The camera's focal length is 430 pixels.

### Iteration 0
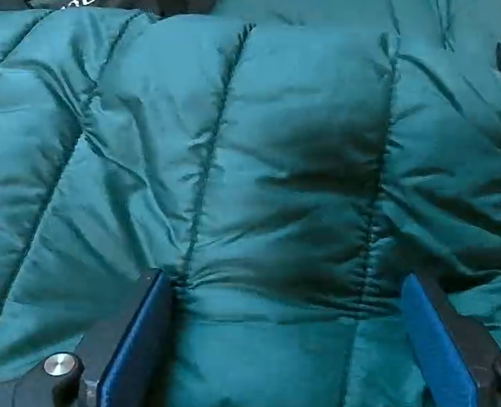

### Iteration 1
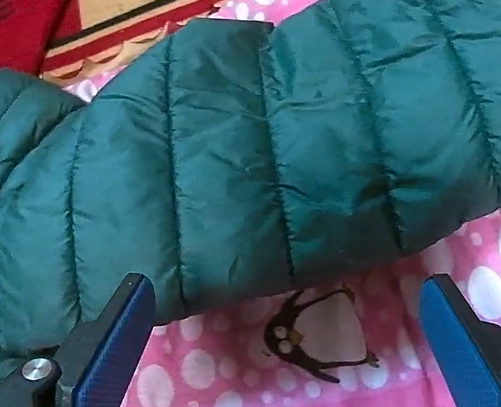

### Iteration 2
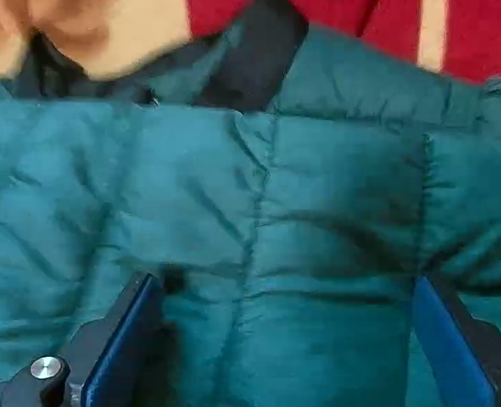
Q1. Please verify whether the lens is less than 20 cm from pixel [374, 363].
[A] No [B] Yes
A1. [B] Yes

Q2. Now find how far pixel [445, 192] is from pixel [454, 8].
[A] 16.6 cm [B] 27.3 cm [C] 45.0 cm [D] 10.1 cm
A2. [D] 10.1 cm

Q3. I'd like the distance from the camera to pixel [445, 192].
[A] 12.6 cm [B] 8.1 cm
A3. [A] 12.6 cm

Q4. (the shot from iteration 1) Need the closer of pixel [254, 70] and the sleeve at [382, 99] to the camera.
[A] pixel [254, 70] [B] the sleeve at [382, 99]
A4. [B] the sleeve at [382, 99]

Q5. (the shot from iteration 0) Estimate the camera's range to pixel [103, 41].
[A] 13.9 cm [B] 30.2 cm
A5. [A] 13.9 cm

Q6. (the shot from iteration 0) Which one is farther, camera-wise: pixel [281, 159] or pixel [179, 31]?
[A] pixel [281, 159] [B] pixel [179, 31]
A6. [B] pixel [179, 31]

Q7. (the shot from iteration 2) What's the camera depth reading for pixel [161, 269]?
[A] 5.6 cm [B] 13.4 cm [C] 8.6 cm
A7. [B] 13.4 cm

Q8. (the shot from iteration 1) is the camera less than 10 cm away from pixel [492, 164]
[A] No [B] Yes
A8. [A] No

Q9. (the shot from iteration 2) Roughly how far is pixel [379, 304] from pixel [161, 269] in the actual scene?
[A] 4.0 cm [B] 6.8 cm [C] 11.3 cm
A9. [B] 6.8 cm

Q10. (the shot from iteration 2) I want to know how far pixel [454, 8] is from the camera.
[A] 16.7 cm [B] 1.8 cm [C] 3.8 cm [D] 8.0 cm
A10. [A] 16.7 cm

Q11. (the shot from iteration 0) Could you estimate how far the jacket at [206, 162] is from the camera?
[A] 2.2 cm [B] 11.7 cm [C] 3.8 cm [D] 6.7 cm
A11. [B] 11.7 cm

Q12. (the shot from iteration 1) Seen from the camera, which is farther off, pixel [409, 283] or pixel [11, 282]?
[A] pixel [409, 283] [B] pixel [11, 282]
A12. [A] pixel [409, 283]

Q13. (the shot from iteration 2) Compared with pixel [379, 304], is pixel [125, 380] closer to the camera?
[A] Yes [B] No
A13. [A] Yes

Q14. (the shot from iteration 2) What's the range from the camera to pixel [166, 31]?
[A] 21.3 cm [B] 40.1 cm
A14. [A] 21.3 cm

